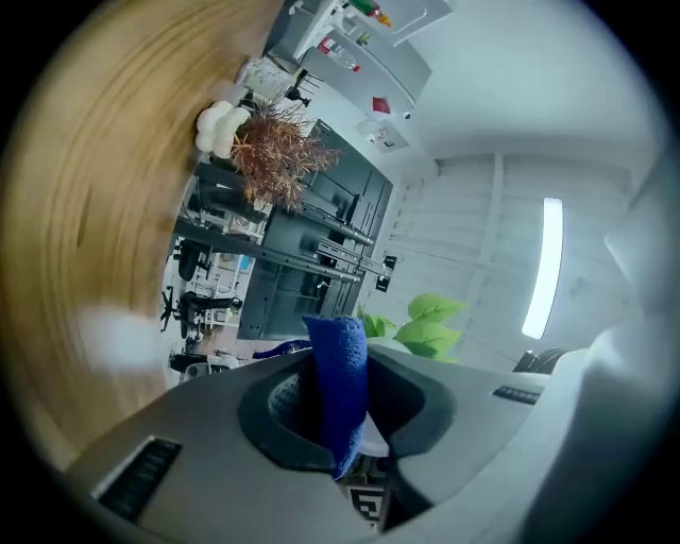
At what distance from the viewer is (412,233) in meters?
2.342

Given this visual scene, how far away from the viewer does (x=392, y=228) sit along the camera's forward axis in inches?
104.92

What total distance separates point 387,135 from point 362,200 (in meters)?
1.740

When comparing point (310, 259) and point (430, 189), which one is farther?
point (430, 189)

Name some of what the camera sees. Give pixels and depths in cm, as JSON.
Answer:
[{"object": "blue cloth", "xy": [340, 367], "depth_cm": 7.5}]

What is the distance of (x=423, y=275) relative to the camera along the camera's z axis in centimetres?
206.1

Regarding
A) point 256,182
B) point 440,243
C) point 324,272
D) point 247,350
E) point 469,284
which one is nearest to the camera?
point 256,182

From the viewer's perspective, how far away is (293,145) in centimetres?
23.6

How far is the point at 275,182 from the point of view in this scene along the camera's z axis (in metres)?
0.269

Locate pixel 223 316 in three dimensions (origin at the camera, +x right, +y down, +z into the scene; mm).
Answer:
(-2525, 990, 2932)

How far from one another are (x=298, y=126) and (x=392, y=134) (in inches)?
87.09

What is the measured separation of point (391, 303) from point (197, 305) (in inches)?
108.91

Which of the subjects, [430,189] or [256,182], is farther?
[430,189]

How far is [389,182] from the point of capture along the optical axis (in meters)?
1.065

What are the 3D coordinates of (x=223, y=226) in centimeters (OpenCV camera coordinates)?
(-165.4, -61.5, 192.6)

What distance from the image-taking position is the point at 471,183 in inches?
67.43

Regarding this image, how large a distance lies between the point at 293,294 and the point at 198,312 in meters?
2.184

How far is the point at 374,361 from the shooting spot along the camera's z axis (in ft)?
0.268
